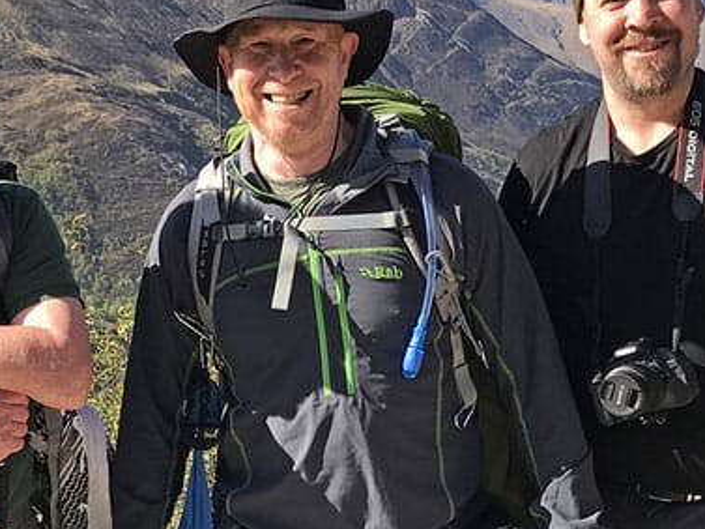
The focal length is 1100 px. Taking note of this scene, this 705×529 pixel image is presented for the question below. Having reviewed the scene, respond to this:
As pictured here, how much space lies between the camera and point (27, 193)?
2.71 meters

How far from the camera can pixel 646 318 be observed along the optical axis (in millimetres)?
2775

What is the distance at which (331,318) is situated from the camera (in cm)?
258

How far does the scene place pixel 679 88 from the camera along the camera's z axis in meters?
2.85

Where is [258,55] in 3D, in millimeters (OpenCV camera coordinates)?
(-230, -507, 2718)

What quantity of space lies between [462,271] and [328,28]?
669 millimetres

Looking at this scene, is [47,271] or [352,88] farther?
[352,88]

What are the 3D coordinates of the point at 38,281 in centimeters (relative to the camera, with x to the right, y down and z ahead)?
(-75, 4, 257)

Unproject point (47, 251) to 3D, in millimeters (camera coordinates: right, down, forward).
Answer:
(-738, -32, 2627)

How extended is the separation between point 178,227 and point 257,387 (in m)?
0.45

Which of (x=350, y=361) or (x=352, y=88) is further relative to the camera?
(x=352, y=88)

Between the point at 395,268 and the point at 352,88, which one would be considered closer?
the point at 395,268

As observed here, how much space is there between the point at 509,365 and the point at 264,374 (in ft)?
1.92

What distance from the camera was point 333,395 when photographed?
2.57 meters

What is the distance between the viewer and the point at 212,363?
9.19ft

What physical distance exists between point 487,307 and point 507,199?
56 centimetres

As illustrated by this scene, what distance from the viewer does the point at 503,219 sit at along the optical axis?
8.78 ft

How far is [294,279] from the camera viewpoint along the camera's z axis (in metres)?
2.59

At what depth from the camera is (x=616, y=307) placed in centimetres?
280

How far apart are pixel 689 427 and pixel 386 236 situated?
88 centimetres

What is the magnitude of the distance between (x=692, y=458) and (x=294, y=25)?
56.3 inches
